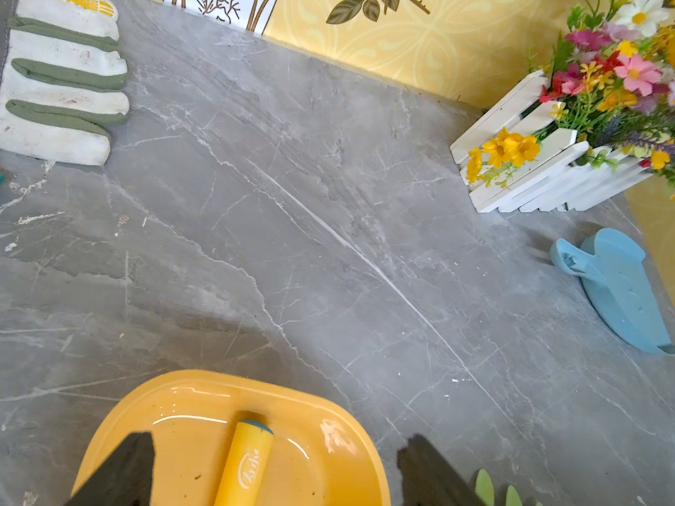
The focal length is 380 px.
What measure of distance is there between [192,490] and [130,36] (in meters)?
0.38

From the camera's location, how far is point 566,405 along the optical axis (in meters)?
0.42

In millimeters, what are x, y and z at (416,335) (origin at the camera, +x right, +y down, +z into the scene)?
(68, 70, 364)

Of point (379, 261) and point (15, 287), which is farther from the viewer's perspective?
point (379, 261)

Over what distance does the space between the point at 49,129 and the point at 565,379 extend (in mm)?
526

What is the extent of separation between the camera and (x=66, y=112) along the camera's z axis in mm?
267

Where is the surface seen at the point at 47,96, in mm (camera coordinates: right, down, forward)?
(-234, -119, 263)

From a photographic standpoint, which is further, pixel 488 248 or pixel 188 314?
pixel 488 248

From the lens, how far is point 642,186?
2.298 ft

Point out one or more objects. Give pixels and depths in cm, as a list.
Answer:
- yellow-orange storage box (345,476): 24.9 cm

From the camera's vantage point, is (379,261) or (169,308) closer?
(169,308)

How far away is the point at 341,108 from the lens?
1.441 feet

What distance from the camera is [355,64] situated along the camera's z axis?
0.51 m

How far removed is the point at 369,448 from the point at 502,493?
177 mm

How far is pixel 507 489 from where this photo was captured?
1.132 ft

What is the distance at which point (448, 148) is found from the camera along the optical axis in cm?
50.3

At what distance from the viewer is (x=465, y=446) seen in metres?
0.34

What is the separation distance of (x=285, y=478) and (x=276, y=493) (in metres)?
0.01
